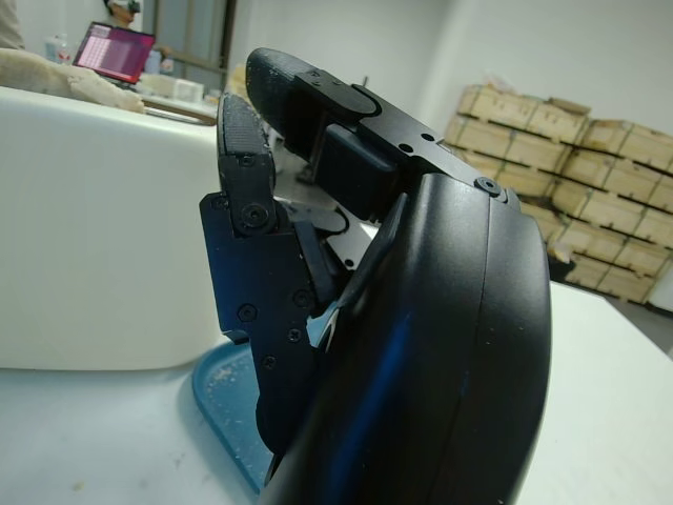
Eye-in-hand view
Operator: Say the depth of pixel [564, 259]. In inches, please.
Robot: 110.1 inches
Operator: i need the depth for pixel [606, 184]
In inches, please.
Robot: 104.7 inches
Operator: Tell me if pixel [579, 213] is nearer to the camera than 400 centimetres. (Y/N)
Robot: Y
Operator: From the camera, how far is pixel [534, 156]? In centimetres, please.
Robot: 305.7 centimetres
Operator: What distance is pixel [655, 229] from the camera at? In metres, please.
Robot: 2.676 metres
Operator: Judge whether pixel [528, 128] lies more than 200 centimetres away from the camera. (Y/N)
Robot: Y
